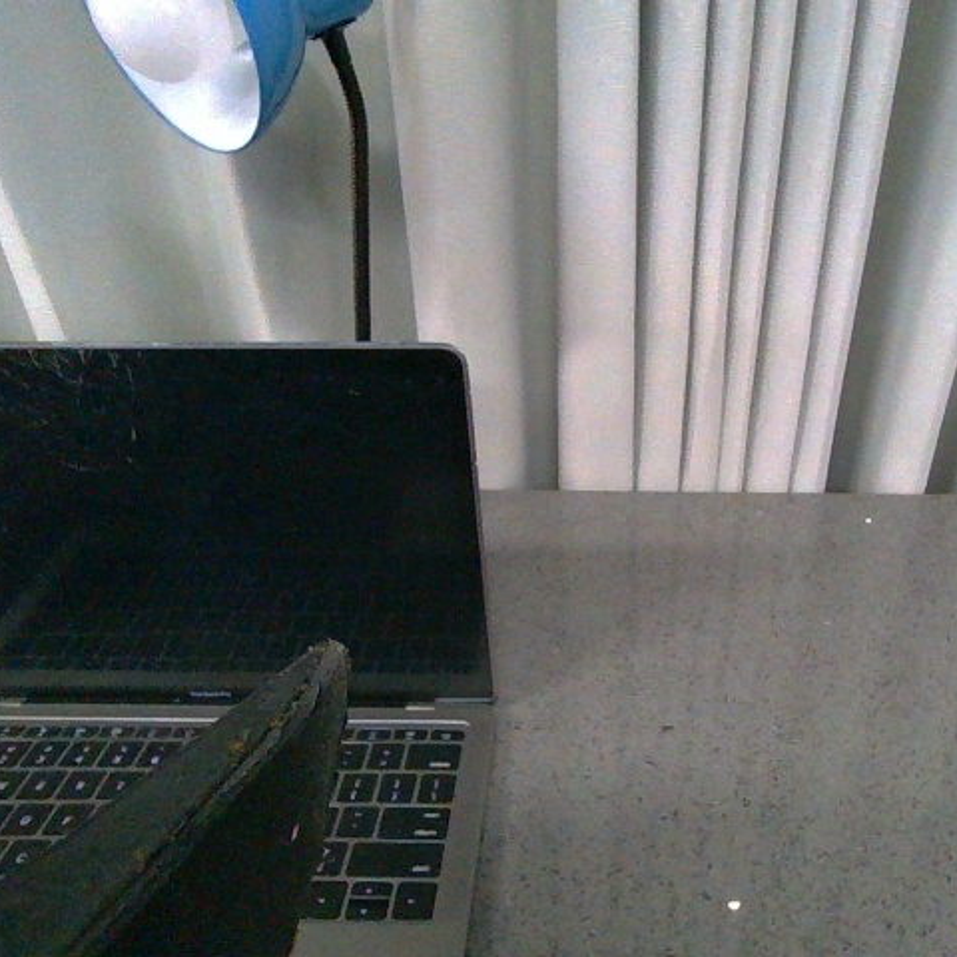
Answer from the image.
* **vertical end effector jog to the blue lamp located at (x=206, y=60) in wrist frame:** up 6 cm
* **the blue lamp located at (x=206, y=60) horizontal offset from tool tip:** left 18 cm
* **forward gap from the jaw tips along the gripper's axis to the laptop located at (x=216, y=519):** 23 cm
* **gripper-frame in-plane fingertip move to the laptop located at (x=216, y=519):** left 18 cm; down 12 cm
